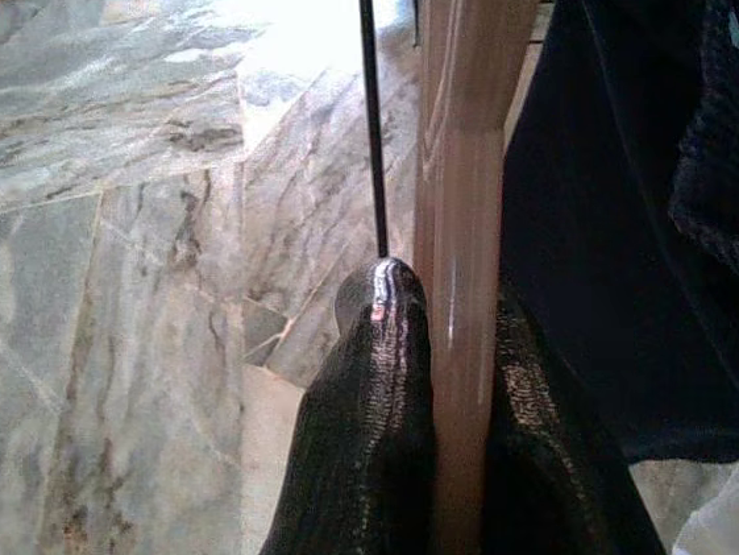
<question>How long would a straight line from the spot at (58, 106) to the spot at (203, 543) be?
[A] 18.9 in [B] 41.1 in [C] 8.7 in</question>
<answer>[B]</answer>
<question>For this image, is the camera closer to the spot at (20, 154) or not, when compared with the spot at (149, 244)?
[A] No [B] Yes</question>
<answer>[A]</answer>
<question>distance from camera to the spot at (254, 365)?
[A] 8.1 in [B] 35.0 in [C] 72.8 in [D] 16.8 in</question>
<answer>[B]</answer>
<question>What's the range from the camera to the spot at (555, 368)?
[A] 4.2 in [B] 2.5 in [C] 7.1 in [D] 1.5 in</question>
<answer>[B]</answer>
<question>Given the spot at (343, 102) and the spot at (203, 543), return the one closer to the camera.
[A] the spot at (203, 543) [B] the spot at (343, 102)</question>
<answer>[A]</answer>
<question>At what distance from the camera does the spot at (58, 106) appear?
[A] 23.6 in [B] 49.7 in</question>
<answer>[B]</answer>
